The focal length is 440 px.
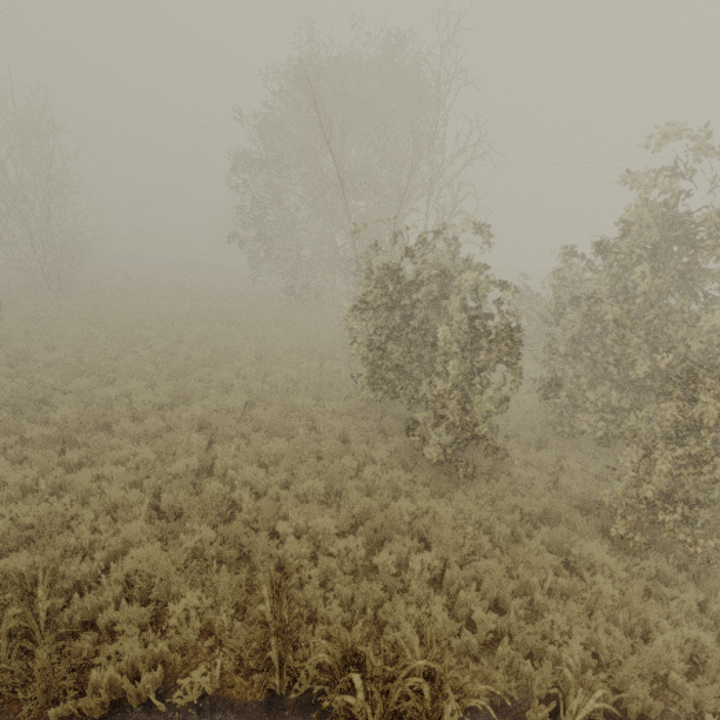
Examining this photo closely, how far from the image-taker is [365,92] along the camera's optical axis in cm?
2094

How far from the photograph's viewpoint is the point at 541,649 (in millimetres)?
5663

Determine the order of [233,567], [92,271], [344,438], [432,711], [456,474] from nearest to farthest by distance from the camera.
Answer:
[432,711]
[233,567]
[456,474]
[344,438]
[92,271]

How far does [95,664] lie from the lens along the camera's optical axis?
5.43m

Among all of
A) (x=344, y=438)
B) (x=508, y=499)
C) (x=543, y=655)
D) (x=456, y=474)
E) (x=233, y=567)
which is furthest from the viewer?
(x=344, y=438)

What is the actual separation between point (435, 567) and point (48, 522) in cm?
630

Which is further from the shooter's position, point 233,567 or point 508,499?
point 508,499

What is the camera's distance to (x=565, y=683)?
5.30m

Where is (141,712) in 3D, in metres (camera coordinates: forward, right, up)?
(4.95, -2.43, -3.93)

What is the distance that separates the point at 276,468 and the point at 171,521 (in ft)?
7.11

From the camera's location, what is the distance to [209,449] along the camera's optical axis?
10.2m

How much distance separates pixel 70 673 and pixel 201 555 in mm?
2360

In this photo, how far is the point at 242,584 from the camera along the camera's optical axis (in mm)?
6117

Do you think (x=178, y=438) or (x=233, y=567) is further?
(x=178, y=438)

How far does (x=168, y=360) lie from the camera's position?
15427 millimetres

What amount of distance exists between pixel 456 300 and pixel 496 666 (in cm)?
607

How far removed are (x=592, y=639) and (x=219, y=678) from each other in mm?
4859

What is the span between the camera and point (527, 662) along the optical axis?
17.8 feet

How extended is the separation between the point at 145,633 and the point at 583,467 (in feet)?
30.2

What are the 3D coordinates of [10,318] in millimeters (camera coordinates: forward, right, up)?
(19449, -14842, 1728)

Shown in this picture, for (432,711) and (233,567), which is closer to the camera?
(432,711)

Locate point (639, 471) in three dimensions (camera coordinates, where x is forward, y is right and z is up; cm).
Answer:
(683, 448, -179)

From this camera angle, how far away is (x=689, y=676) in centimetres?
549
